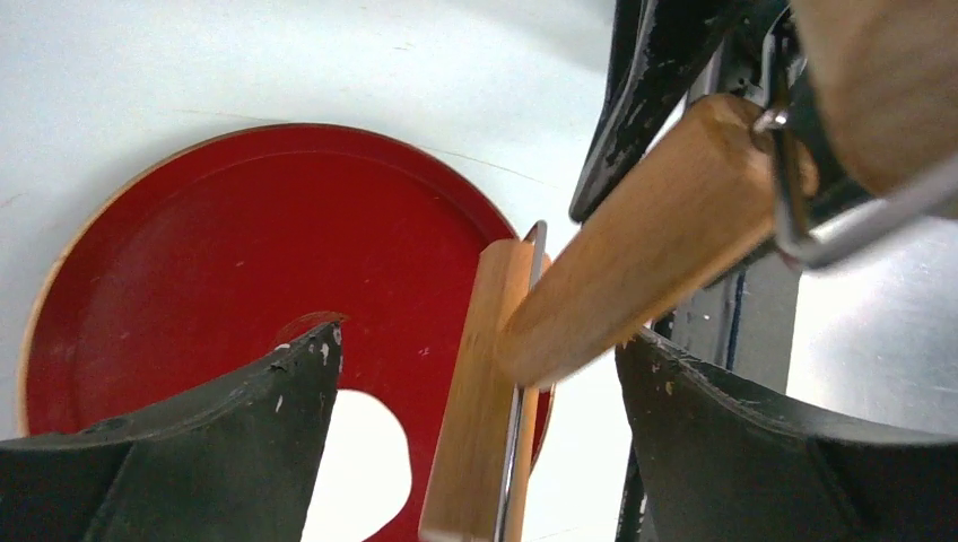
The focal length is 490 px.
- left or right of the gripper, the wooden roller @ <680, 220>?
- right
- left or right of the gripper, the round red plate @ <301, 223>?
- left
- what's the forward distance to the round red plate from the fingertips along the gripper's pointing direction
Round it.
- 15 cm
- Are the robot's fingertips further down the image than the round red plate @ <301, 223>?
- yes
